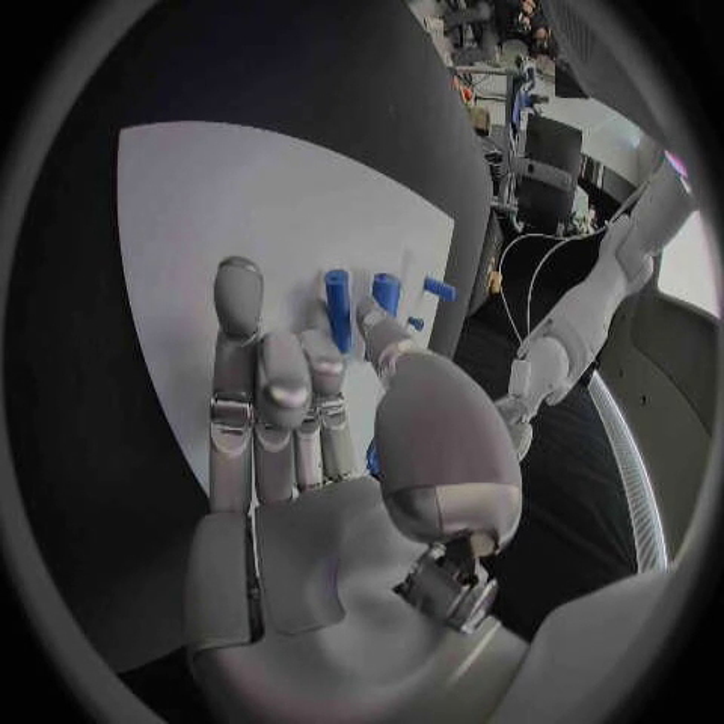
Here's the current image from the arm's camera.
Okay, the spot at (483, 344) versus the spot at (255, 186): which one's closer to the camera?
The spot at (255, 186)
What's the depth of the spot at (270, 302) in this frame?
11.6 cm
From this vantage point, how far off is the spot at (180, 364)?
8.4 cm
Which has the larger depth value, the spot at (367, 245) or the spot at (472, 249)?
The spot at (472, 249)
